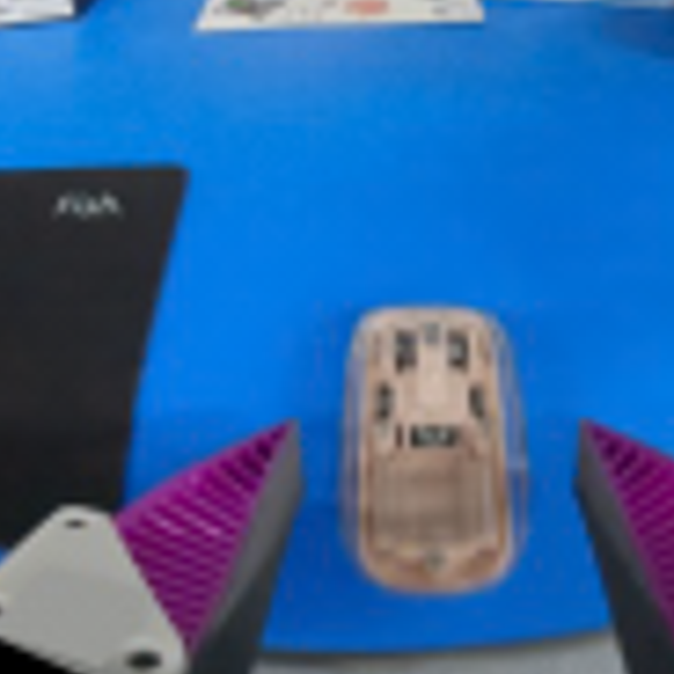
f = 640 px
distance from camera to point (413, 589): 19 cm.
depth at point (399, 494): 19 cm.
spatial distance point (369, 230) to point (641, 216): 13 cm.
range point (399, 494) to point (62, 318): 16 cm.
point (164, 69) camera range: 39 cm.
